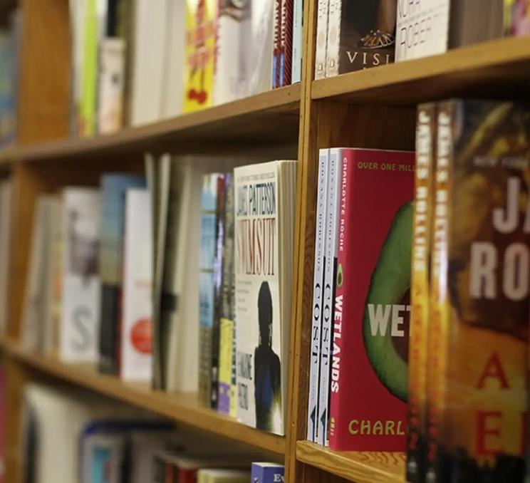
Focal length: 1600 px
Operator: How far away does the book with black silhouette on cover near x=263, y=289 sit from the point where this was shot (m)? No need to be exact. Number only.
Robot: 1.21
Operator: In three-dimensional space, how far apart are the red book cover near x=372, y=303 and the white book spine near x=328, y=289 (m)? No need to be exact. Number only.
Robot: 0.03
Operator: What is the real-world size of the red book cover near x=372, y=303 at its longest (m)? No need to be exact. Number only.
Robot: 0.21
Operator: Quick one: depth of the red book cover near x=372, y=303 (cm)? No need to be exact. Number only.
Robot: 112
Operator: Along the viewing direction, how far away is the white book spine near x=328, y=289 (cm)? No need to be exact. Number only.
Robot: 113
